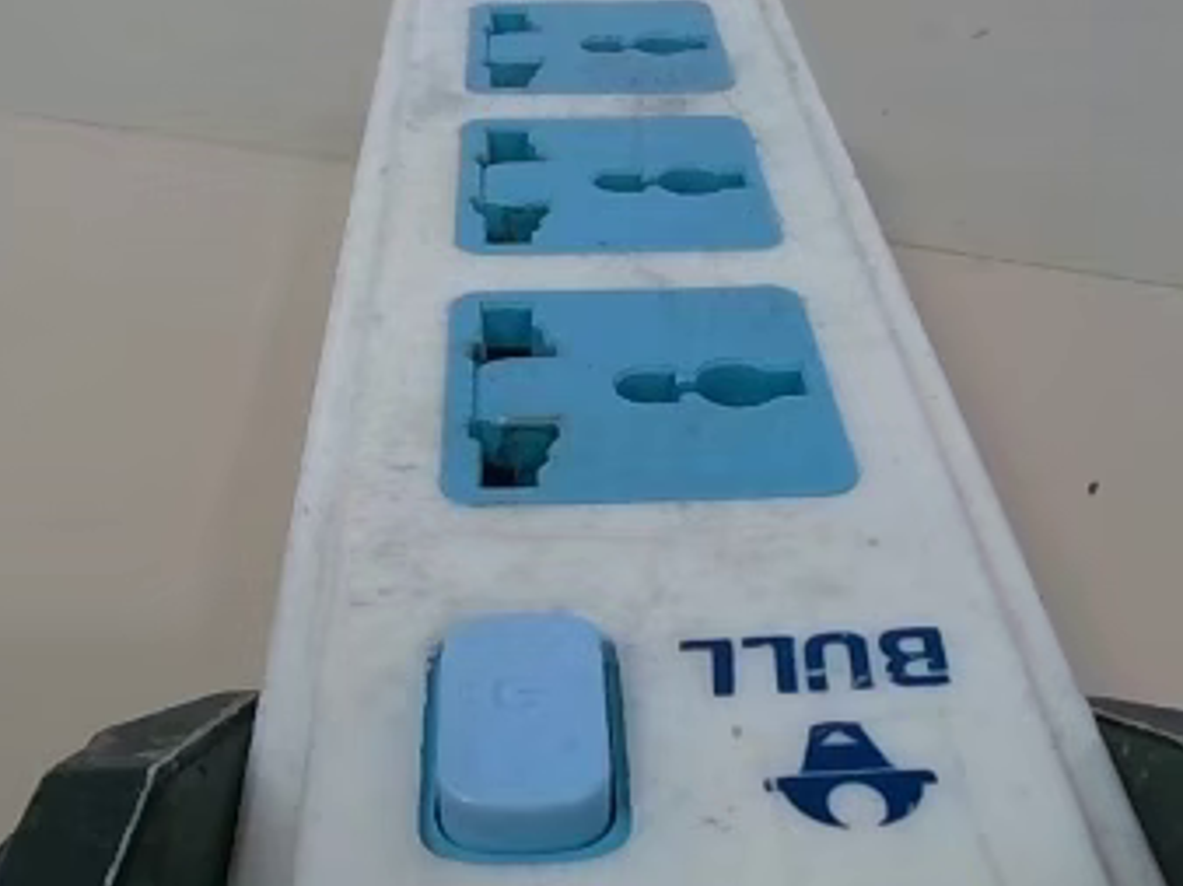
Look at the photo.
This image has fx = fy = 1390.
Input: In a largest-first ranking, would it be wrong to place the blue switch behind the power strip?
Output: no
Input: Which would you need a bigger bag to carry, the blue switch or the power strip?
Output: the power strip
